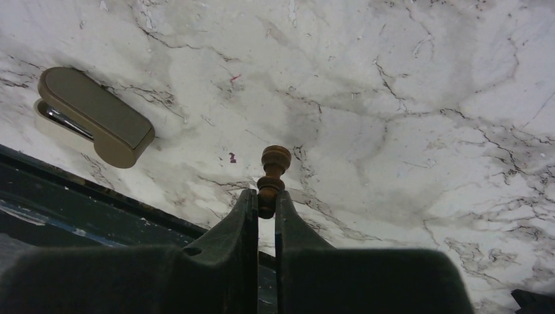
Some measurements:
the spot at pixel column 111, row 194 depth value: 24.5 centimeters.
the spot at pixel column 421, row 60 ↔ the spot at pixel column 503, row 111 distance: 5.9 centimeters.
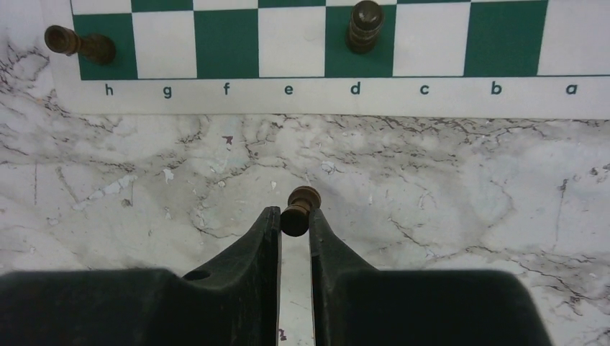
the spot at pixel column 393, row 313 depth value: 3.1 centimeters.
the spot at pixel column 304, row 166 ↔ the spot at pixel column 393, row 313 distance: 15.7 centimeters.
